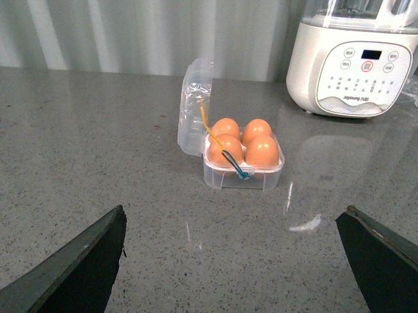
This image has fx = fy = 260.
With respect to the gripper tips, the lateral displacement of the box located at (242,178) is 3.1 cm right.
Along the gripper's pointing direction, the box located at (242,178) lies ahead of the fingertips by 18.1 cm.
